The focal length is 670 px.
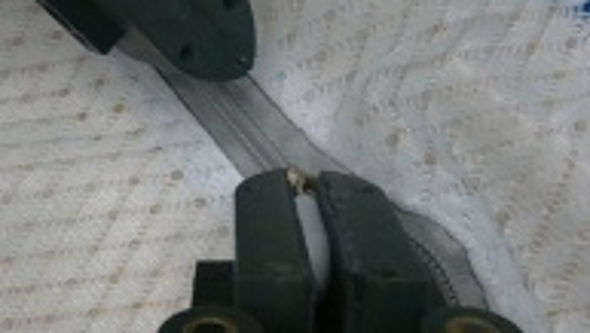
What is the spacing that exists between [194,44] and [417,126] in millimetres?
40

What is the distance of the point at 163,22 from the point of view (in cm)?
10.1

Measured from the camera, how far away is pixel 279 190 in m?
0.088

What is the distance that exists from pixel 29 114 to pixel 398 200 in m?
0.073

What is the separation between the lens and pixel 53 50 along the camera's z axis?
5.10 inches

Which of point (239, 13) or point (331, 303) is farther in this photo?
point (239, 13)

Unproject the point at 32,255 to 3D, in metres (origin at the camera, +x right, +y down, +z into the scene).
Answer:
(-0.049, 0.017, 0.120)

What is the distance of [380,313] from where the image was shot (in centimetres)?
7.1

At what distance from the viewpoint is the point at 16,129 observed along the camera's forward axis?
127 mm

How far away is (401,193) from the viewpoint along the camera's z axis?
107 millimetres

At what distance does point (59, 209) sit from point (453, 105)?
0.241 feet

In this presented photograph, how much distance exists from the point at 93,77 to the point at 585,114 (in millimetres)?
89

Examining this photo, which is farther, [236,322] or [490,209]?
[490,209]

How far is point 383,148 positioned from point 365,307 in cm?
5.0

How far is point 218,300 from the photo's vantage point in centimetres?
7.5

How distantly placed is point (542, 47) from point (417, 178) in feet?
0.106

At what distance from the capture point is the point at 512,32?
11.9 centimetres

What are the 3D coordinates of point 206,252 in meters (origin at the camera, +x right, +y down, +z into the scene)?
(-0.016, 0.015, 0.117)

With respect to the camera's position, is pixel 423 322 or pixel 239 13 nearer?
pixel 423 322

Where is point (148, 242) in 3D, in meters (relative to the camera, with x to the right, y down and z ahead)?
(-0.027, 0.014, 0.118)

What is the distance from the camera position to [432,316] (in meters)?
0.071
